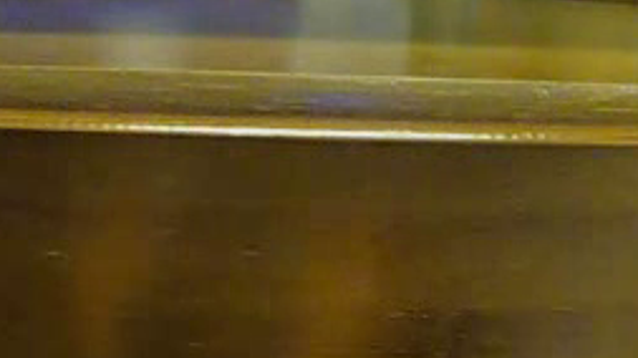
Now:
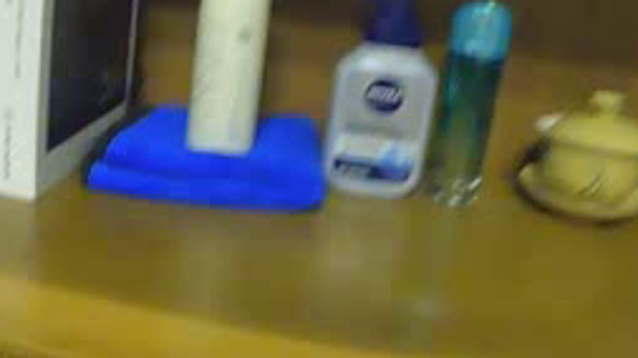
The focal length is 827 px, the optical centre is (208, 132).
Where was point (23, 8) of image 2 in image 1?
out of view
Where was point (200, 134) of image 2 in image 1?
out of view
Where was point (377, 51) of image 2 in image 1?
out of view
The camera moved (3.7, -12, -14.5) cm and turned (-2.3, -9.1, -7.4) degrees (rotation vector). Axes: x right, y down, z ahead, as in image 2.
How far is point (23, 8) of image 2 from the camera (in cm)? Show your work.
Match in image 1: out of view, so can't triangulate
Depth ~ 41.8 cm
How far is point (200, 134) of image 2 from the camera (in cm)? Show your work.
Match in image 1: out of view, so can't triangulate
Depth ~ 51.7 cm
